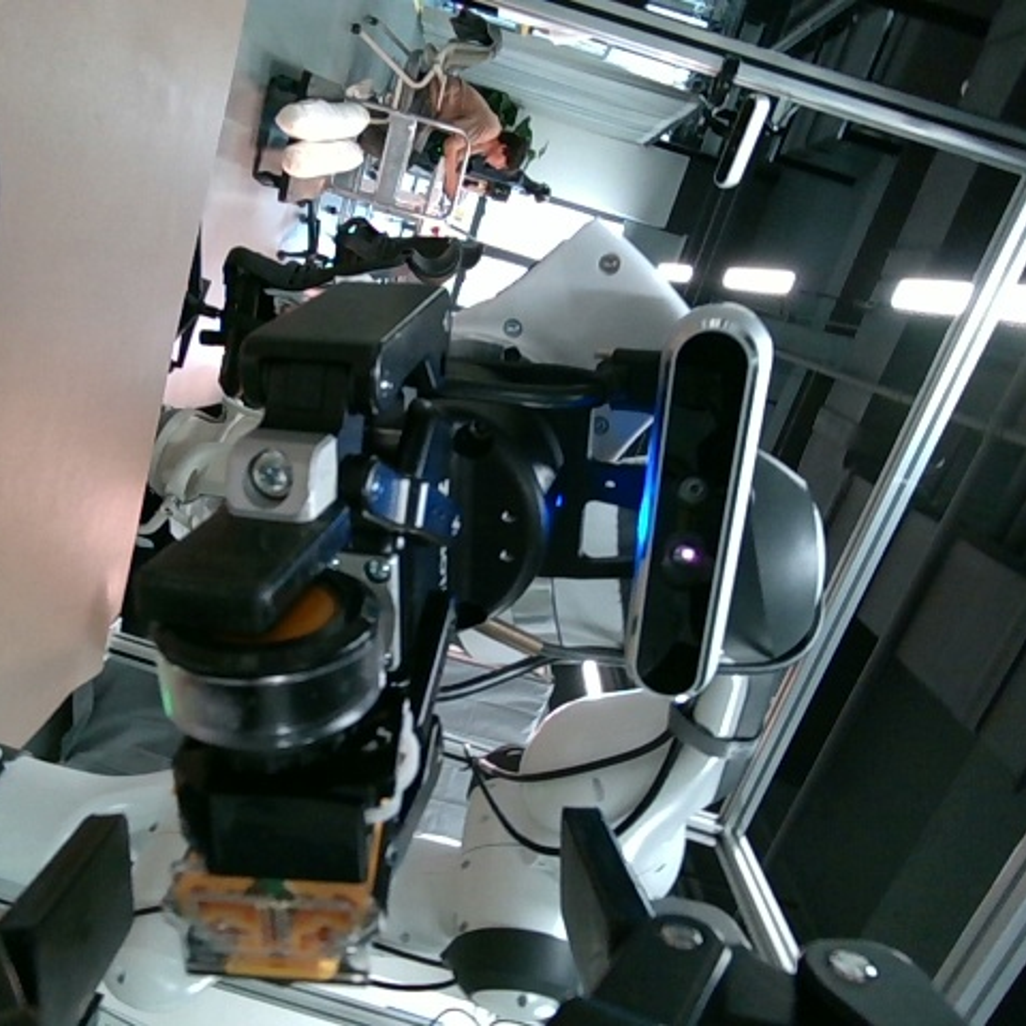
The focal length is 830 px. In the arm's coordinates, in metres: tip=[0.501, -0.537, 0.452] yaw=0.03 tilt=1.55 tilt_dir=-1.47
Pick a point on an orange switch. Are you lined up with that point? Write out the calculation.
Orange switch: pixel (272, 922)
Spot straight below the gripper: left of the image
Error right in the image ≈ -0.031 m, after correcting for the viewing angle (in raw pixels, the point is right of the landing spot)
Error up in the image ≈ -0.017 m
Image right, in the arm's axes = (cos(yaw), sin(yaw)) = (cos(0.03), sin(0.03)) = (1.000, 0.030)
Image up, in the arm's axes = (-sin(yaw), cos(yaw)) = (-0.030, 1.000)
Move = error right × image right + error up × image up = -0.031 × (1.000, 0.030) + (-0.017) × (-0.030, 1.000) = (-0.030, -0.018) m
Goal = tip + move = (0.501, -0.537) + (-0.030, -0.018) = (0.471, -0.555) m
Length of the move = √((-0.030)² + (-0.018)²) = 0.035 m
Lined up (within 0.02 m)? 0.035 ≥ 0.02, so no
